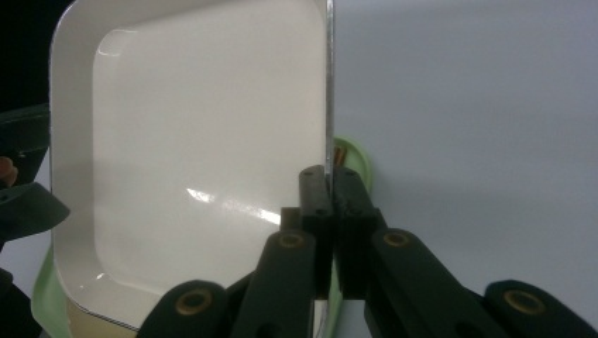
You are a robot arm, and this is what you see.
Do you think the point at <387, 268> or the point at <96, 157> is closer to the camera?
The point at <387, 268>.

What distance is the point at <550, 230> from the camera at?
171 mm.

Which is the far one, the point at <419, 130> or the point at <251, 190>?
The point at <419, 130>.

